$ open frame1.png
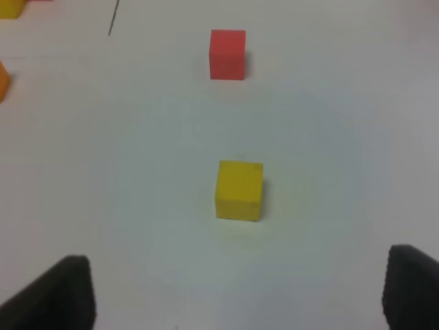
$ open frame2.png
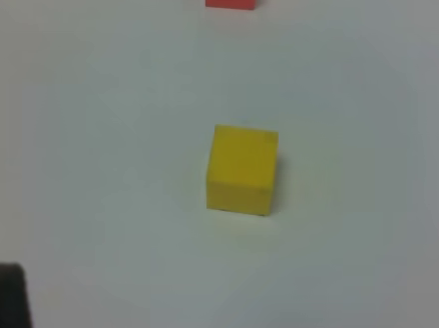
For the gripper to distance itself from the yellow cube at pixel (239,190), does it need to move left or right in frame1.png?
left
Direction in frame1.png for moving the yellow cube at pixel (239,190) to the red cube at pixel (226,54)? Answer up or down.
up
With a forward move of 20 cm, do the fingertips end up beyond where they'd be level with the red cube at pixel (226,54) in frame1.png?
no
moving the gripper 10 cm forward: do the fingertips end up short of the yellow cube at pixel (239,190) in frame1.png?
yes
